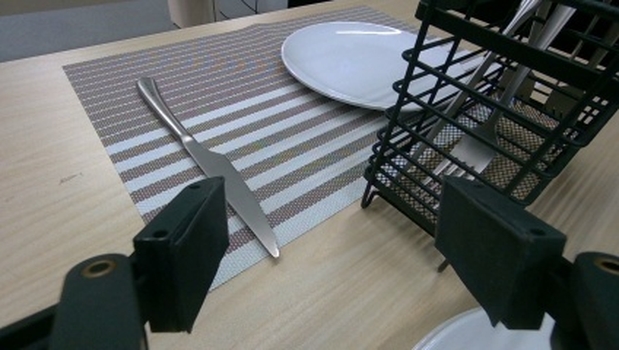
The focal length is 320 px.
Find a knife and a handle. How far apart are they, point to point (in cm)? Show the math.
Knife: at (215, 165), depth ~ 23.4 cm
Handle: at (146, 83), depth ~ 29.6 cm
Gap across the image ~ 11.5 cm
Depth gap = 29.6 - 23.4 = 6.2 cm
Distance = sqrt(gap across the image**2 + depth gap**2) = sqrt(11.5**2 + 6.2**2) = 13.1 cm
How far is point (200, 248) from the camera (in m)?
0.078
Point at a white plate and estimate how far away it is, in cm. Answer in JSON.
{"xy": [340, 54], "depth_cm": 37.4}
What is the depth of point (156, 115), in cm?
27.1
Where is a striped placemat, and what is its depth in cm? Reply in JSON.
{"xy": [295, 137], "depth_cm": 26.9}
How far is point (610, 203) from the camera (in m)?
0.250
